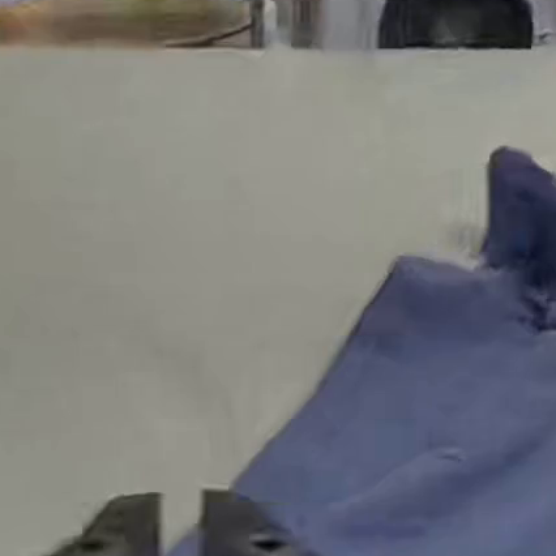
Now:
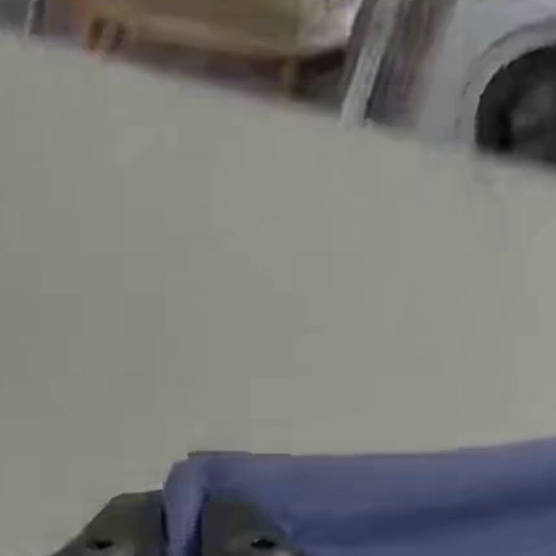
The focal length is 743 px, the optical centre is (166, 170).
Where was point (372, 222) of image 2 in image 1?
[253, 102]
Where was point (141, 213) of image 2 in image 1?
[28, 128]
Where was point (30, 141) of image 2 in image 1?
out of view
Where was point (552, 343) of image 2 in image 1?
[446, 148]
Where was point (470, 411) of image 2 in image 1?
[360, 198]
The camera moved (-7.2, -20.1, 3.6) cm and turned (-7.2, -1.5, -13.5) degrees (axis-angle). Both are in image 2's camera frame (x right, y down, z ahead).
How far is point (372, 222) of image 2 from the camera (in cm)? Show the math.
Same point in image 1: (253, 102)
Lens distortion: small
With the camera's turn undone = (253, 102) rotated by (7.2, 1.5, 13.5) degrees = (299, 32)
Parallax in y = 32 - 222 = -190 px
Pixels from centre = 32 - 170 = -138 px
Depth = (focal length * move down - pixels from centre * move ahead) / parallax = (743 * (-20.1) - (-138) * 3.6) / (-190) = (-14934.3 - (-496.8)) / (-190) = -14437.5 / (-190) = 76.0 cm
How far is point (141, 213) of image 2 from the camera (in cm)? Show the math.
Same point in image 1: (28, 128)
Lens distortion: small
With the camera's turn undone = (28, 128) rotated by (7.2, 1.5, 13.5) degrees = (70, 5)
Parallax in y = 5 - 213 = -208 px
Pixels from centre = 5 - 170 = -165 px
Depth = (focal length * move down - pixels from centre * move ahead) / parallax = (743 * (-20.1) - (-165) * 3.6) / (-208) = (-14934.3 - (-594)) / (-208) = -14340.3 / (-208) = 68.9 cm
